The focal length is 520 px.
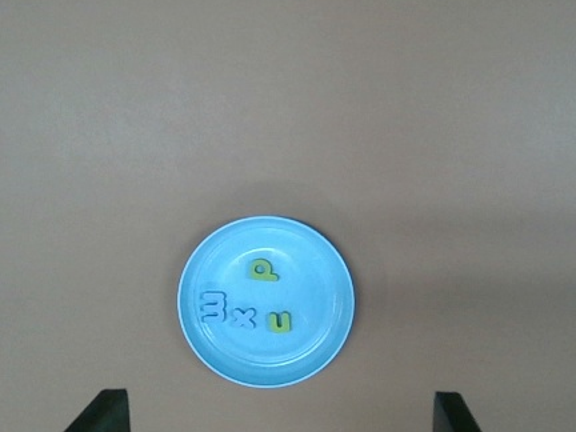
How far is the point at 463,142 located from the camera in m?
0.588

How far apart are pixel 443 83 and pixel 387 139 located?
0.090m

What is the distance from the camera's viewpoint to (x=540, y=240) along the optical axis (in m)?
0.595

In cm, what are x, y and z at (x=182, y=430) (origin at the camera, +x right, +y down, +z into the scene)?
(-12.8, 26.0, 62.7)

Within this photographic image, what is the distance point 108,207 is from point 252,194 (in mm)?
167

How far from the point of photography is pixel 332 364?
2.016 feet

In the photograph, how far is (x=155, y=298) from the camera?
2.014 ft

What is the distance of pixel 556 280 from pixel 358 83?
332 millimetres

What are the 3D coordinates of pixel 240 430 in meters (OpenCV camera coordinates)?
(-0.057, 0.260, 0.625)

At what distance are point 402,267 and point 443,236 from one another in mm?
60

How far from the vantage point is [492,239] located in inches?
23.48

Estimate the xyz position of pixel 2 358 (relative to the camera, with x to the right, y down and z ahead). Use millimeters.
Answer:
(-341, 170, 627)

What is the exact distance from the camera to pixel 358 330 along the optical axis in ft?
2.001

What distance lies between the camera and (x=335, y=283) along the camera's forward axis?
597mm

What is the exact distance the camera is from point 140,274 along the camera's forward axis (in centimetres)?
61.2

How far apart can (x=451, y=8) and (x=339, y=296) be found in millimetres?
351

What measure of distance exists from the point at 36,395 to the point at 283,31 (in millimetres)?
520

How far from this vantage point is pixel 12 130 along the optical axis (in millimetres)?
603
